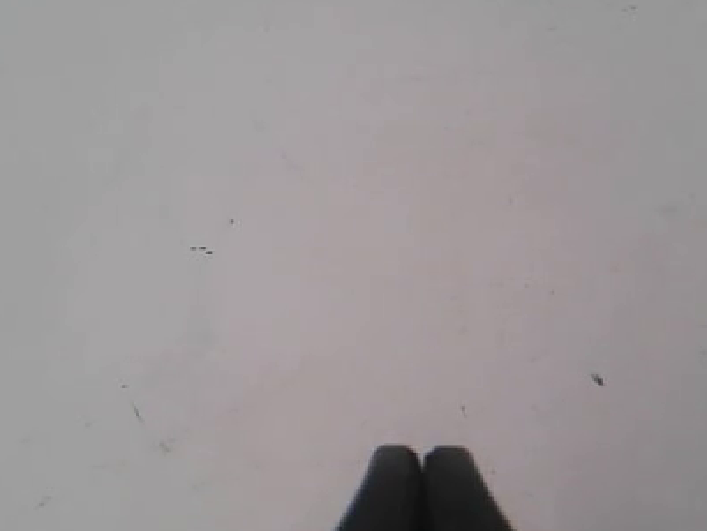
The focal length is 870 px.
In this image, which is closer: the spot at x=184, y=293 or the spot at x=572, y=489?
spot at x=572, y=489
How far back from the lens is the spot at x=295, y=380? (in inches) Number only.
10.9
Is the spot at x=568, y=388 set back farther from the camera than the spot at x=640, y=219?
no
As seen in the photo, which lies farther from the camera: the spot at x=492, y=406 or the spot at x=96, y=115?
spot at x=96, y=115
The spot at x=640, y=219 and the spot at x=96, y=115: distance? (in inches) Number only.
9.1
